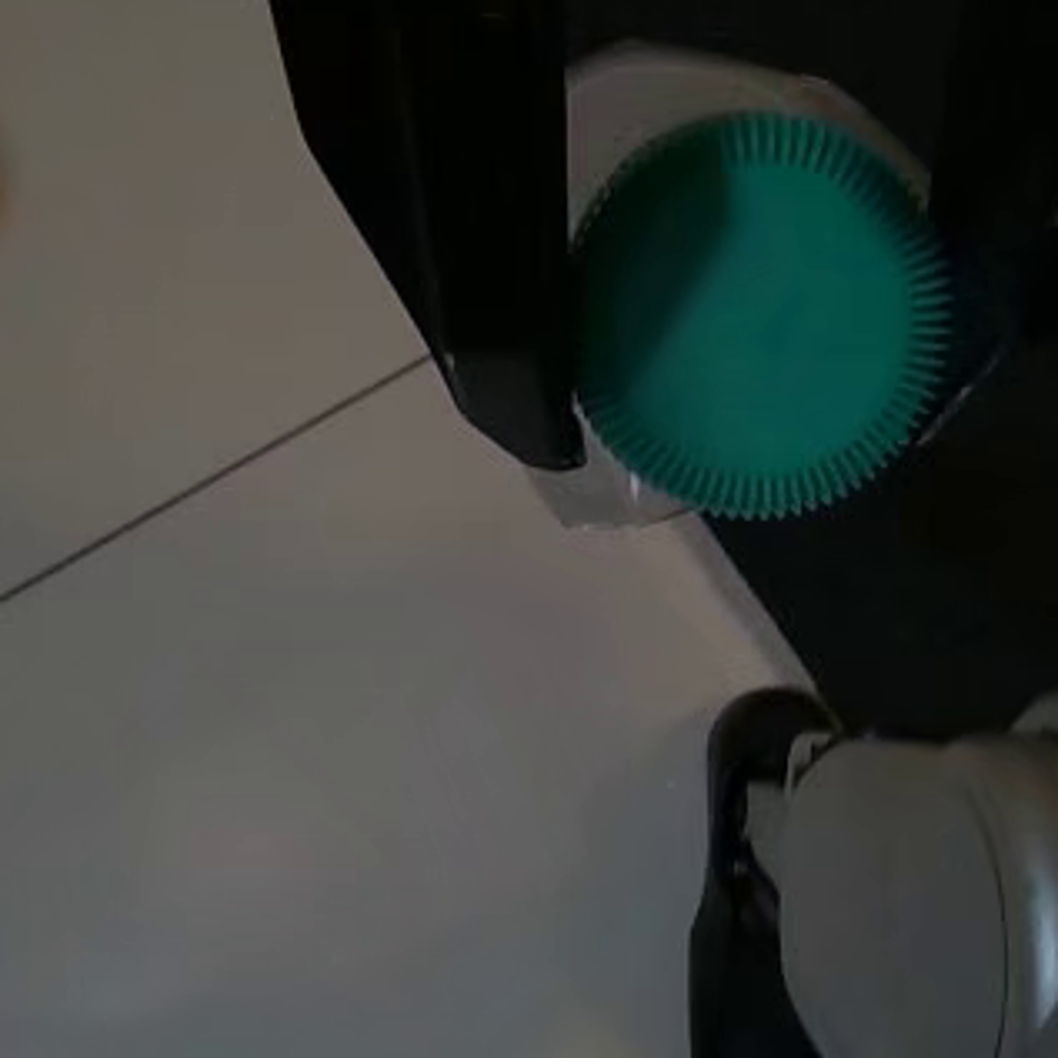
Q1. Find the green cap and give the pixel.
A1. (755, 268)

